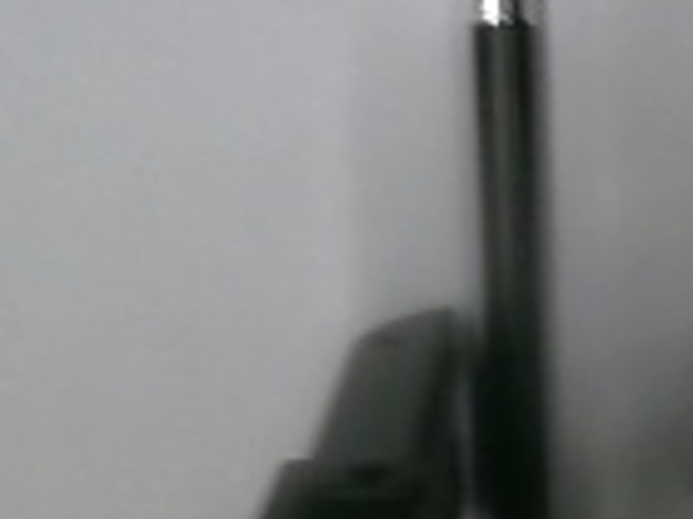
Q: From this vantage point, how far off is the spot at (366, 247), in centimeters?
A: About 10.8 centimeters
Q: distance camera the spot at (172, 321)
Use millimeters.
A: About 111 millimeters
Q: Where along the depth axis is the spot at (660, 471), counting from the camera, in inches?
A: About 4.2 inches
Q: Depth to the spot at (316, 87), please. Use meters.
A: About 0.107 meters
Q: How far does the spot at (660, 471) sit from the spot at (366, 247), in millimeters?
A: About 37 millimeters
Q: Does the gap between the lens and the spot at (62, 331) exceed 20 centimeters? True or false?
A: False
